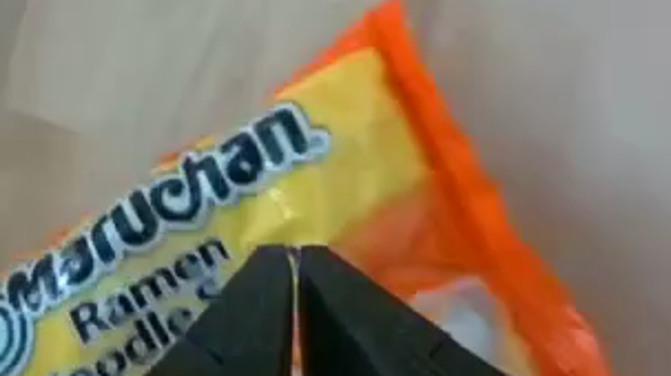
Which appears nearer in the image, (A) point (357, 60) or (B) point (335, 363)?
(B) point (335, 363)

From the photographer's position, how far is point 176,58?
18.2 cm

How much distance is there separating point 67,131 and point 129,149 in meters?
0.02

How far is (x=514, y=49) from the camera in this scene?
0.17 m

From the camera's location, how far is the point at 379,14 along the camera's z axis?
0.16 meters

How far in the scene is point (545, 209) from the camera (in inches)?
6.67

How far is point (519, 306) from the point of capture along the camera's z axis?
14.9cm

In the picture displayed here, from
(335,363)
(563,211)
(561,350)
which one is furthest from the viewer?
(563,211)

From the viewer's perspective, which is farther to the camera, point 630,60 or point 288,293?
point 630,60

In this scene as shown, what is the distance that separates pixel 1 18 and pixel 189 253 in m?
0.10

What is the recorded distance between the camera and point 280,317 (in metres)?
0.08

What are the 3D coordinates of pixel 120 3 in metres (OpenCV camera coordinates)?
(-0.058, -0.050, 0.184)

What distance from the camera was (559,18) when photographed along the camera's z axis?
16.9cm

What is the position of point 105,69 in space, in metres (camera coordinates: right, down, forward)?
(-0.062, -0.032, 0.185)

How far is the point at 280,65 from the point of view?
0.18 m

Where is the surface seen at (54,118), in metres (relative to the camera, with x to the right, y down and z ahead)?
(-0.077, -0.019, 0.187)

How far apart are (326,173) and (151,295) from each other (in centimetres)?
4.5

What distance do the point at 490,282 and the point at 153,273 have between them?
2.71 inches

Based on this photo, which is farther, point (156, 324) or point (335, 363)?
point (156, 324)

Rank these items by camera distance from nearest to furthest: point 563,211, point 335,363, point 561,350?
point 335,363, point 561,350, point 563,211

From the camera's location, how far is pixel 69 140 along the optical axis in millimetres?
186

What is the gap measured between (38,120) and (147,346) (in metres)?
0.08

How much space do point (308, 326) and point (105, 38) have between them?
124 millimetres
